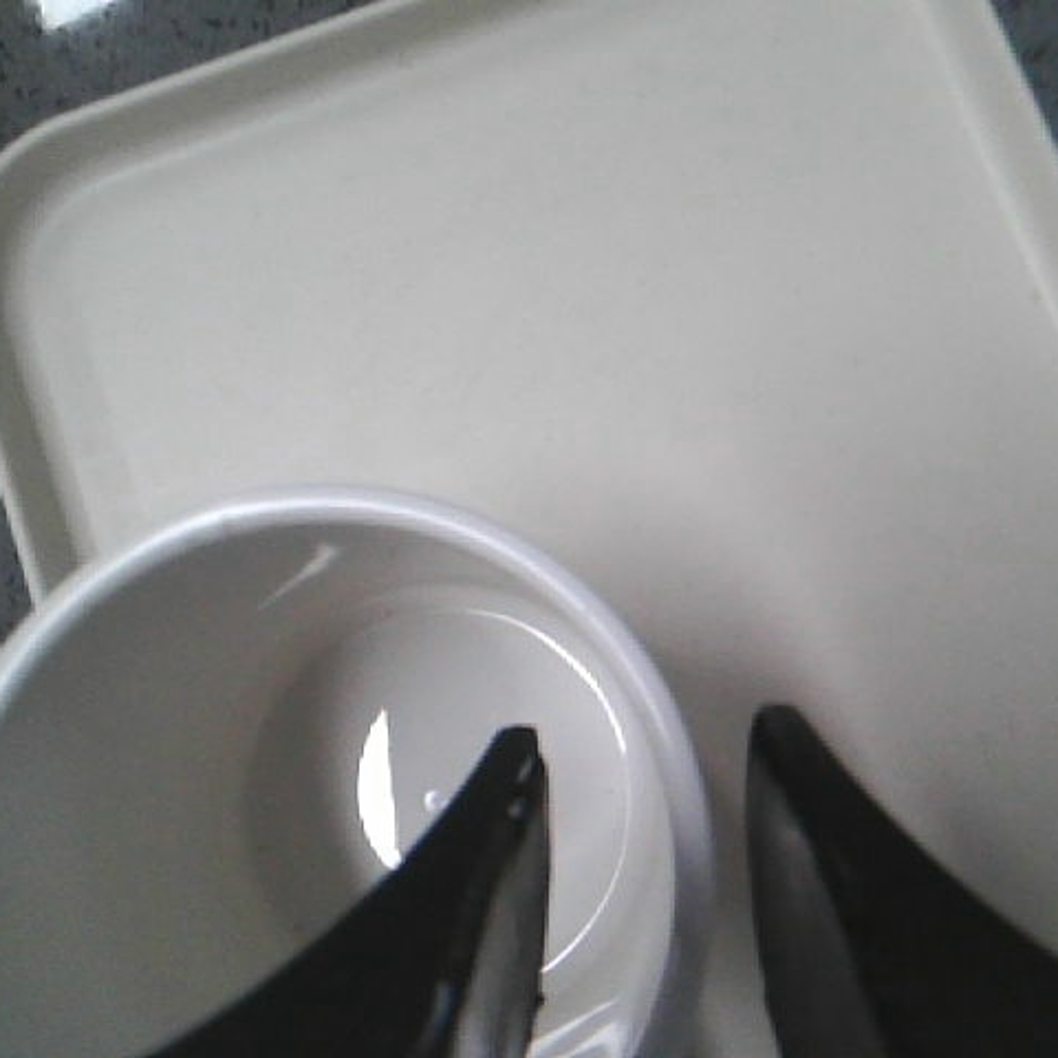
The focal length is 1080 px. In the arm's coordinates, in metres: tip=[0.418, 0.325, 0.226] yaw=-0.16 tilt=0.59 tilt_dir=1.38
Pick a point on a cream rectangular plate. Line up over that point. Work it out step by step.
Cream rectangular plate: at (726, 296)
Where the gripper would land: (664, 796)
Error right in the picture ≈ 0.017 m
Error up in the picture ≈ 0.100 m
Picture right, in the arm's axes = (cos(yaw), sin(yaw)) = (cos(-0.16), sin(-0.16)) = (0.987, -0.159)
Picture up, in the arm's axes = (-sin(yaw), cos(yaw)) = (0.159, 0.987)
Move = error right · picture right + error up · picture up = 0.017 · (0.987, -0.159) + 0.100 · (0.159, 0.987) = (0.033, 0.096) m
New position = tip + move = (0.418, 0.325) + (0.033, 0.096) = (0.451, 0.421) m
Length of the move = √(0.033² + 0.096²) = 0.102 m
Lined up already (within 0.02 m)? 0.102 ≥ 0.02, so no
